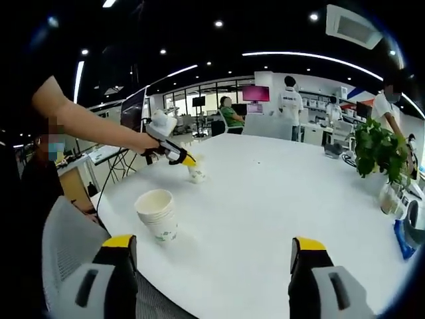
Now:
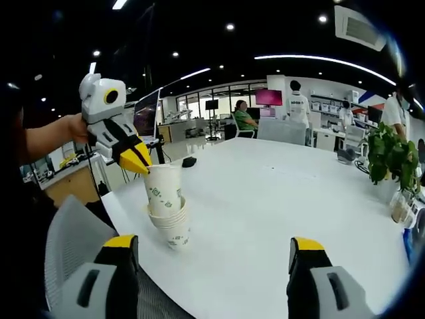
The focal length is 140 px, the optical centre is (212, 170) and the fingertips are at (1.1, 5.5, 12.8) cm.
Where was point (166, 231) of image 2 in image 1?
[154, 227]
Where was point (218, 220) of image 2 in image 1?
[207, 216]
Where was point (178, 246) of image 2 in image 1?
[166, 242]
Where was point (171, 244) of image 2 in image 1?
[160, 240]
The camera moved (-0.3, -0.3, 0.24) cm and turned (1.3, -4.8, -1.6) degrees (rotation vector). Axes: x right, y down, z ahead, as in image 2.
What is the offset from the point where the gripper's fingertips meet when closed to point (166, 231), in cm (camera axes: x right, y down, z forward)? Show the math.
Match in image 1: (154, 227)
Lens distortion: too large to triangulate
Depth by eye: about 21.8 cm
Right of the camera: about -8.1 cm
Down from the camera: about 10.7 cm
From the fingertips = (right, down, depth) - fingertips = (-8.1, 10.7, 21.8) - (1.1, 5.5, 12.8) = (-9.2, 5.2, 9.0) cm
Would the fingertips close on that exact spot? no
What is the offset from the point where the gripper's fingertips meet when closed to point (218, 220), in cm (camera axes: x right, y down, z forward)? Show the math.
Match in image 1: (207, 216)
Lens distortion: small
Corrected for the turn = (207, 216) rotated by (-1.3, 4.8, 1.6) degrees = (217, 220)
Disparity in x = 217 - 218 = -1 px, too small to triangulate
Depth by eye: about 33.1 cm
Right of the camera: about 1.5 cm
Down from the camera: about 12.6 cm
From the fingertips = (right, down, depth) - fingertips = (1.5, 12.6, 33.1) - (1.1, 5.5, 12.8) = (0.4, 7.1, 20.3) cm
Would the fingertips close on that exact spot? no
